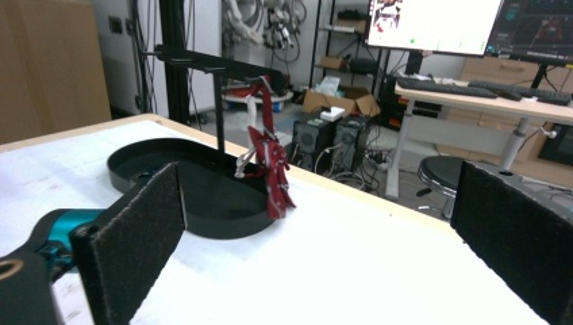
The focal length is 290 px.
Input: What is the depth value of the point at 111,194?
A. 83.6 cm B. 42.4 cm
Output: B.
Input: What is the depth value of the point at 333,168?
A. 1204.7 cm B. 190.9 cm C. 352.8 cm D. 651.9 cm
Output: B.
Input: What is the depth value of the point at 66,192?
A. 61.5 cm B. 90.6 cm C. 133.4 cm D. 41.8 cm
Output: D.
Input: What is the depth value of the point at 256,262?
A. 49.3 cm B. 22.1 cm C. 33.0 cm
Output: C.
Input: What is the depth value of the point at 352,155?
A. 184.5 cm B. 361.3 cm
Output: A.
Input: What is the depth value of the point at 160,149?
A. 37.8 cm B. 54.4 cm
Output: B.
